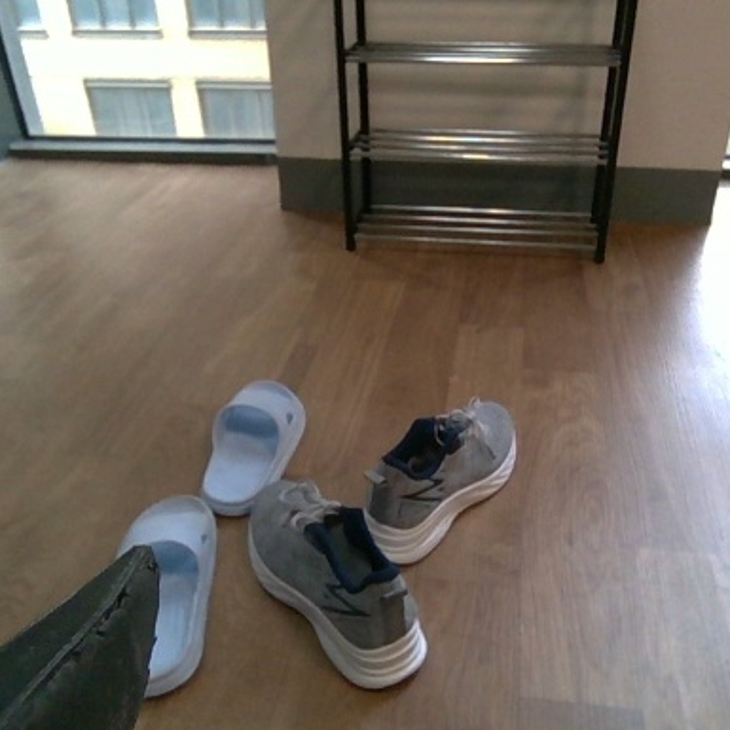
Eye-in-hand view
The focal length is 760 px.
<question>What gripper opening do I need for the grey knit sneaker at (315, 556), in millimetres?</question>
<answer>~96mm</answer>
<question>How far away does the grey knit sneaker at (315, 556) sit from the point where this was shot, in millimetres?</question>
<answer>~705mm</answer>
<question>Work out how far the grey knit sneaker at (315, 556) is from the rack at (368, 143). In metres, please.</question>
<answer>~1.103m</answer>
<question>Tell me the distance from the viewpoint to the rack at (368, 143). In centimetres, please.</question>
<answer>~157.0cm</answer>
